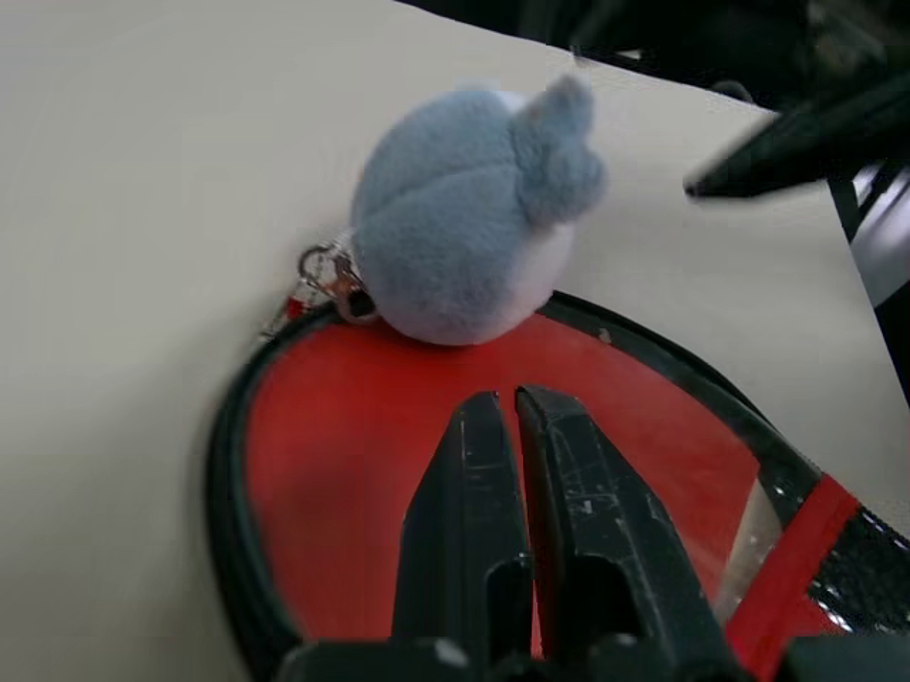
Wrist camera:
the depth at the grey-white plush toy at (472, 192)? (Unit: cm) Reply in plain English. From the lens, the grey-white plush toy at (472, 192) is about 15.6 centimeters away.
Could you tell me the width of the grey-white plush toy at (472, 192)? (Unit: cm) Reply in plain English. The estimated width of the grey-white plush toy at (472, 192) is 7.4 centimeters.
